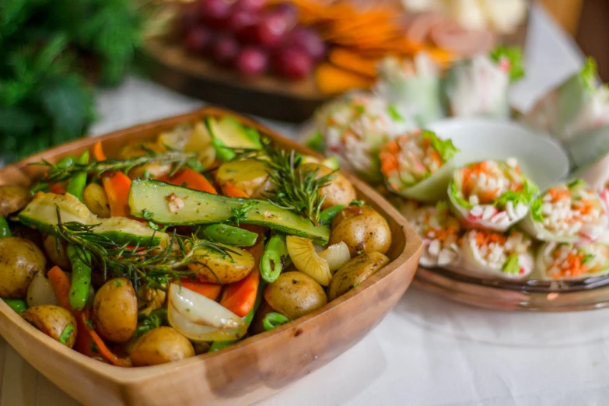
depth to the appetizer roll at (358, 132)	25in
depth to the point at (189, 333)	18in
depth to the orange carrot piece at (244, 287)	19in
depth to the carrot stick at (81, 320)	19in
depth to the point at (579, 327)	23in
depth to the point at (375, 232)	21in
